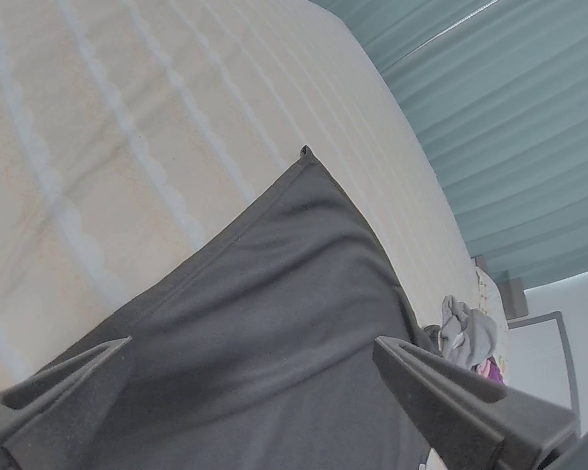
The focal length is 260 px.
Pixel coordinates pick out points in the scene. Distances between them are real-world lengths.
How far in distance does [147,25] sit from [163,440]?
1.300ft

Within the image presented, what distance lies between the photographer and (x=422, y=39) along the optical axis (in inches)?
45.94

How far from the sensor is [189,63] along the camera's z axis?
245 mm

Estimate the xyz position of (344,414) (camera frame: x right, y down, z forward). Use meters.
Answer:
(0.063, 0.204, 0.267)

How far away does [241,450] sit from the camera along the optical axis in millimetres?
170

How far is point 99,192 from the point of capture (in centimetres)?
15.0

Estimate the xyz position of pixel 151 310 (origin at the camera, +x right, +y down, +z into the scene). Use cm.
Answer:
(-9.4, 5.3, 15.7)

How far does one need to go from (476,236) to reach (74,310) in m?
1.993

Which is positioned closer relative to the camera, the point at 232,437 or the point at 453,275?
the point at 232,437

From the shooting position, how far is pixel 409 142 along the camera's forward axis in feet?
3.173

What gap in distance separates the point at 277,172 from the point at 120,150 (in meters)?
0.175

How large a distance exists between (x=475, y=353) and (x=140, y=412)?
0.680 m

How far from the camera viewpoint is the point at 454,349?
545mm

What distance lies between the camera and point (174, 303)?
0.170 metres

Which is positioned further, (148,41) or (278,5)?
(278,5)

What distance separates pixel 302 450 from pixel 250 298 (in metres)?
0.161

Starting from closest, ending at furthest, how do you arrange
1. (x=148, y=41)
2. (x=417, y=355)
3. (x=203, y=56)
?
(x=417, y=355), (x=148, y=41), (x=203, y=56)

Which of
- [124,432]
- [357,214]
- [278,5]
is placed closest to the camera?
[124,432]

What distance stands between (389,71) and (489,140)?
0.702 metres

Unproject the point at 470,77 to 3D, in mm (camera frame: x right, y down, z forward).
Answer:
(1002, -831, 1160)

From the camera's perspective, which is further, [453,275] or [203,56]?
[453,275]

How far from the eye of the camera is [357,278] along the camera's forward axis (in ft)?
1.144

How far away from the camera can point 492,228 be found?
1501mm
